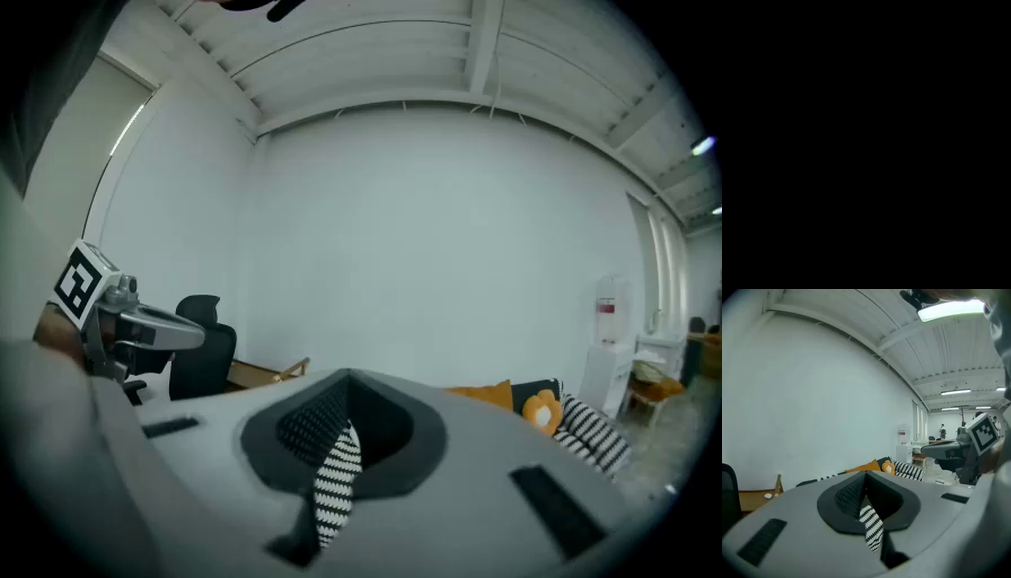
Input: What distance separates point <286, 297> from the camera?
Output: 114.2 centimetres
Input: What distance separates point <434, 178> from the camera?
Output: 98.3 centimetres
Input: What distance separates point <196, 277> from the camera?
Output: 94.7 centimetres
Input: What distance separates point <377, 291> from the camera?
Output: 100.6 centimetres
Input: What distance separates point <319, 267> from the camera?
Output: 110.5 centimetres
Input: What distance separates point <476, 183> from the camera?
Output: 91.5 centimetres
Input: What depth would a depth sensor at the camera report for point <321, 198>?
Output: 114.9 centimetres
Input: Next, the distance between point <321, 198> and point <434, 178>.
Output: 80.4 centimetres
